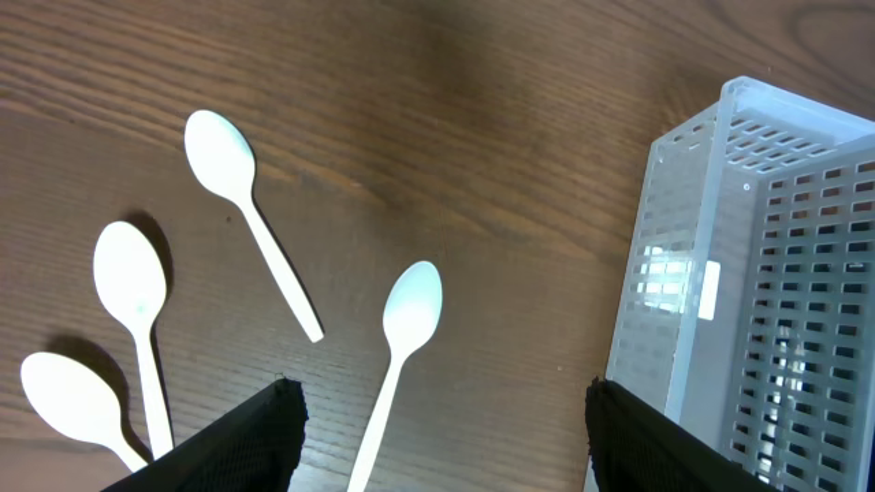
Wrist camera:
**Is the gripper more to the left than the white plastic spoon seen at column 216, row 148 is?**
No.

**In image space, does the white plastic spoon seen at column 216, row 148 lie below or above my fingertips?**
Above.

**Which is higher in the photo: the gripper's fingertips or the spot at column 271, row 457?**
The gripper's fingertips.

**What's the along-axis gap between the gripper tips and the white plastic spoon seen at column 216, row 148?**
Around 8.5 inches.

